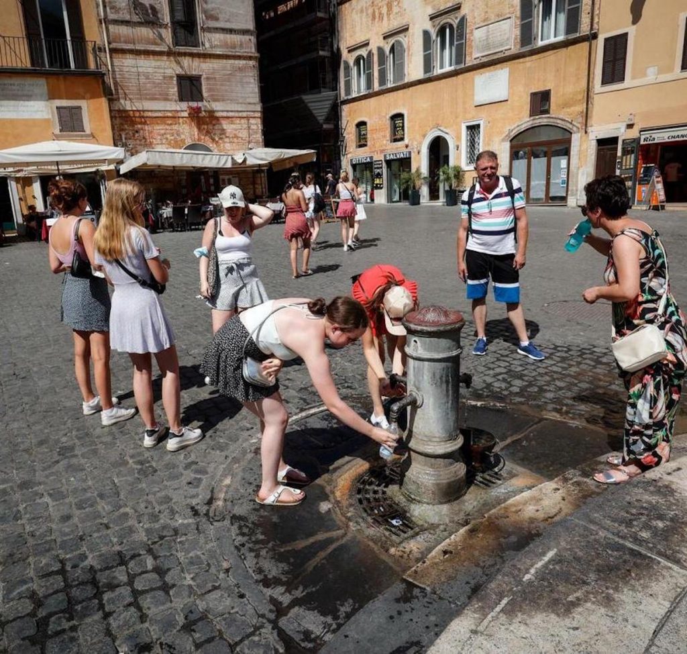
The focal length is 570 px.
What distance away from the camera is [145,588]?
8.57ft

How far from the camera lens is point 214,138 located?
1086 inches

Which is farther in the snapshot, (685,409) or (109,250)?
(685,409)

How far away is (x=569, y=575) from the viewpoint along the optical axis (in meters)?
2.33

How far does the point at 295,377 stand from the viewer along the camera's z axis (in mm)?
5254

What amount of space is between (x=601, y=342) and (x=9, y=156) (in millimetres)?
15275

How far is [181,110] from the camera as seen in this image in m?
26.6

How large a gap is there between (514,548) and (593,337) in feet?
12.4

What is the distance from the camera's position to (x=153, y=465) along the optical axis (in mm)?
3717

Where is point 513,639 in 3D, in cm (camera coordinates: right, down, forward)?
(61, 112, 206)

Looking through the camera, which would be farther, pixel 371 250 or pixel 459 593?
pixel 371 250

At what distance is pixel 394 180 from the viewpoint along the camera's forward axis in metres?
31.7

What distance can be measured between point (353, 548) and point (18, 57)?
25756 millimetres

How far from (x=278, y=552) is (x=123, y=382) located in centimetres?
300

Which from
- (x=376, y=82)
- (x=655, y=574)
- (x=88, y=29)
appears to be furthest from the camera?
(x=376, y=82)

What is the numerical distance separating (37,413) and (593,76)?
76.2 ft

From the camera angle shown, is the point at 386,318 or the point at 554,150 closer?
the point at 386,318

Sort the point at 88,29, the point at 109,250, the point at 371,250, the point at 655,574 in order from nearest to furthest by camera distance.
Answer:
the point at 655,574
the point at 109,250
the point at 371,250
the point at 88,29

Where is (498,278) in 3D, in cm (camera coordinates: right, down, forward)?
(148, -46, 548)

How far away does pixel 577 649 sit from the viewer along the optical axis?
1.99 m

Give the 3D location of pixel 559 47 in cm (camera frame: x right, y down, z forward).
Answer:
(859, -1109, 2269)

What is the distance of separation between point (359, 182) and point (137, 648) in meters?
33.1

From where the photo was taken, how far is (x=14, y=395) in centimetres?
496
